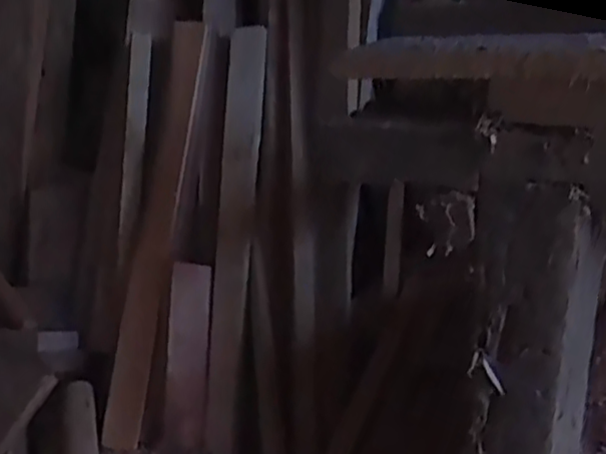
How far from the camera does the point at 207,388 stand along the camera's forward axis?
1022 mm

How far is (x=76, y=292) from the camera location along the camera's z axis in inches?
44.62

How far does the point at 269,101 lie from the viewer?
3.493ft

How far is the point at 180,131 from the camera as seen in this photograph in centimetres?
107.2

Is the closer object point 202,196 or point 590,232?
point 590,232

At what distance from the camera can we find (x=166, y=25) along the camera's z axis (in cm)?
112.8

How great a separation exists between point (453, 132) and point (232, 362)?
1.898 feet

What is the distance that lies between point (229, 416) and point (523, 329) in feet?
1.786

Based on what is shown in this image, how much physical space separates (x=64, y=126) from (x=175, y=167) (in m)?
0.348

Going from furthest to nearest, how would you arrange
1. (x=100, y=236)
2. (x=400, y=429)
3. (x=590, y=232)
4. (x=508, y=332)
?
1. (x=100, y=236)
2. (x=400, y=429)
3. (x=508, y=332)
4. (x=590, y=232)

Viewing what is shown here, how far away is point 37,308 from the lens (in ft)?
3.762

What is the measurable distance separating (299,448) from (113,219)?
1.506 feet

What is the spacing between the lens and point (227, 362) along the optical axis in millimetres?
1023

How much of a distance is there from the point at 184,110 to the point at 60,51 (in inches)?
14.65

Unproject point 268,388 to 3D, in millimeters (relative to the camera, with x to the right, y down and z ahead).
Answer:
(-48, 230, 1015)

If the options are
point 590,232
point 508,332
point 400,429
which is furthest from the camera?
point 400,429

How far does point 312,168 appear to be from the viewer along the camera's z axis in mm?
992

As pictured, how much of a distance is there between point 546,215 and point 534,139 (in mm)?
60

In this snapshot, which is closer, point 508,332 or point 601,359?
point 508,332

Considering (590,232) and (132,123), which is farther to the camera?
(132,123)

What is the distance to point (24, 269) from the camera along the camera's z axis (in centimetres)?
120.6

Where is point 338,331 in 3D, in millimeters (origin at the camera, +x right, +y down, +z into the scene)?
(49, 145, 988)

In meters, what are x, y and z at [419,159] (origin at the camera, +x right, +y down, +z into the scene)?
(0.094, -0.054, 0.577)
